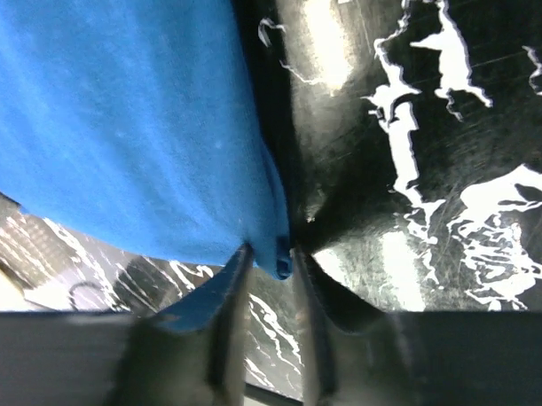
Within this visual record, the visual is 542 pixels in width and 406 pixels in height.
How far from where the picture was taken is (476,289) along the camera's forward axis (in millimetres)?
117

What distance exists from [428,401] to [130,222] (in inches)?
6.14

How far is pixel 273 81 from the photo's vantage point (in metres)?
0.103

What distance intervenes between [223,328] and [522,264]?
0.092 m

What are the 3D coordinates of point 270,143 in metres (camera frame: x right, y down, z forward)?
(0.000, -0.020, 0.119)

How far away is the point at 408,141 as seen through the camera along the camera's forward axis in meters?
0.094

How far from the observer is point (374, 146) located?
10.0 cm

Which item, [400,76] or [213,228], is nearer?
[400,76]

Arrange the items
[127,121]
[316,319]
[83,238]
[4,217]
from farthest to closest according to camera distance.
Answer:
[83,238] → [4,217] → [127,121] → [316,319]

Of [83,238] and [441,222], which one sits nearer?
[441,222]

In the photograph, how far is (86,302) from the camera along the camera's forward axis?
1.389 ft

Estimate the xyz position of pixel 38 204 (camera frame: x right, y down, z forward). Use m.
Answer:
(-0.137, 0.001, 0.205)

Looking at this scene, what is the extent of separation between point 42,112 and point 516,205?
0.544 ft

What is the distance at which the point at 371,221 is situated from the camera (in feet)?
0.393

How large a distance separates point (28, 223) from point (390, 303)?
32.3 centimetres

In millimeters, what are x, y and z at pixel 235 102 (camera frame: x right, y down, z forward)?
(-10, -29, 100)

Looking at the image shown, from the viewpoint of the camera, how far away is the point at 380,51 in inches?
3.28

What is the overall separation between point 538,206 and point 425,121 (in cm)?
3.8

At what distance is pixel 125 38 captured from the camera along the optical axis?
0.095m

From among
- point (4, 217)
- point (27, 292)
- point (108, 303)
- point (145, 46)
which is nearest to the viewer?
point (145, 46)

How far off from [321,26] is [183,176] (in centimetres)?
6.9

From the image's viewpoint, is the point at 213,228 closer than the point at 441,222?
No

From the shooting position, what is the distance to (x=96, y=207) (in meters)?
0.168
